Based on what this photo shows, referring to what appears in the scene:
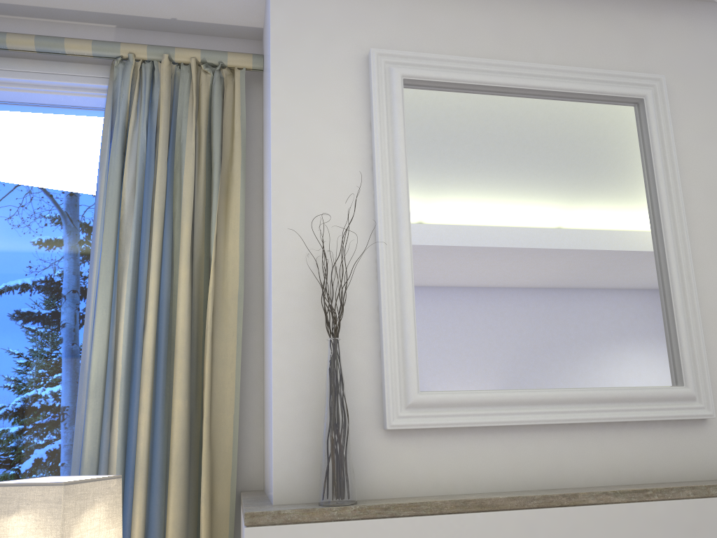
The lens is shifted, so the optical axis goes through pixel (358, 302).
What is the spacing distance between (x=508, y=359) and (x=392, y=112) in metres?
0.67

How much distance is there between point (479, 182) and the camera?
1.56 m

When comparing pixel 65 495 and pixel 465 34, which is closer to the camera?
pixel 65 495

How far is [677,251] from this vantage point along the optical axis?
1.62 m

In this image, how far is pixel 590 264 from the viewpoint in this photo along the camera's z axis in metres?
1.58

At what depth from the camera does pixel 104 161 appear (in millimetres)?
1741

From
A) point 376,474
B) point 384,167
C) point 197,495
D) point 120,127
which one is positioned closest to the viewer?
point 376,474

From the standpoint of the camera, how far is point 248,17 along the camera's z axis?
72.9 inches

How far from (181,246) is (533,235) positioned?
927 millimetres

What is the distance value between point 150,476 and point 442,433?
75 centimetres

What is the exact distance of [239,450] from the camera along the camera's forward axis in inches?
66.7

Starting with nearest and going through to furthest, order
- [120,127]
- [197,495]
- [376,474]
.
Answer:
1. [376,474]
2. [197,495]
3. [120,127]

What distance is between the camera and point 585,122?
1.66 metres

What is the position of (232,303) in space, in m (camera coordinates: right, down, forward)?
(-0.35, 0.00, 1.70)

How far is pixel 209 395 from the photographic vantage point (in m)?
1.61

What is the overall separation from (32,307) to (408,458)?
1133mm

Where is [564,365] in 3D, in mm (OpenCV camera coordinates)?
(498, 153, 1502)

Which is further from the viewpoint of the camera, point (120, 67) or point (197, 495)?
point (120, 67)

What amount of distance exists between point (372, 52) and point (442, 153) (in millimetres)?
309

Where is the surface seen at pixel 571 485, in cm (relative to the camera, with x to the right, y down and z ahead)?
(50, 43, 145)

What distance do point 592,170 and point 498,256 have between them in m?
0.37

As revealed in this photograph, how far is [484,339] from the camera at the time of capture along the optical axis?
1475mm
